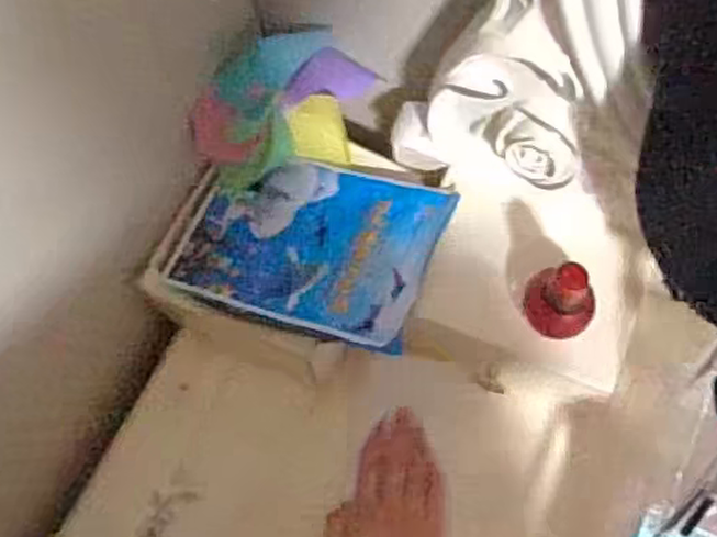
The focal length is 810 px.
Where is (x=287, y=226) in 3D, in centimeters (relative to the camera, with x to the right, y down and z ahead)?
(-5.6, -3.4, 66.2)

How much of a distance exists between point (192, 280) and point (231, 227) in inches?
2.05

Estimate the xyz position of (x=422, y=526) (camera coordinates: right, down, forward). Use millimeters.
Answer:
(49, 195, 630)

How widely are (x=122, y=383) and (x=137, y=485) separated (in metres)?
0.080

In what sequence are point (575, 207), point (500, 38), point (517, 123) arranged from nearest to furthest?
point (500, 38)
point (517, 123)
point (575, 207)

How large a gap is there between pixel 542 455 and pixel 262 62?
38.6 centimetres

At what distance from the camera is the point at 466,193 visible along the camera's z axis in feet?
2.088

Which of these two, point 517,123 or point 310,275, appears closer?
point 517,123

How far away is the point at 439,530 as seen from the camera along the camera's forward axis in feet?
2.069

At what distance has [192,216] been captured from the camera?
67.3cm

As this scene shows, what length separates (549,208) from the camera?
621mm

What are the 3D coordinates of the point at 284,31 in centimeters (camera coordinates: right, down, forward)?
(-5.7, -18.5, 63.7)

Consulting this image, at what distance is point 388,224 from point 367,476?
0.193 metres

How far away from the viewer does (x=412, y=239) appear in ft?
2.025

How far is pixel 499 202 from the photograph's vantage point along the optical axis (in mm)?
634

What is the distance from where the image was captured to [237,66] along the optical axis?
0.640m

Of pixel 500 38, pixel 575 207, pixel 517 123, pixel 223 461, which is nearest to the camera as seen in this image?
pixel 500 38

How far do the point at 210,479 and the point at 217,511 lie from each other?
2.5 cm

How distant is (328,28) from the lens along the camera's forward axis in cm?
64.2

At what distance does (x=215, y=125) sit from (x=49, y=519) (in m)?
0.319

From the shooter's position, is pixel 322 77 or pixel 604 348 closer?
pixel 604 348

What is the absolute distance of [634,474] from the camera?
0.638 metres

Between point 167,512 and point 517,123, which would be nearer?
point 517,123
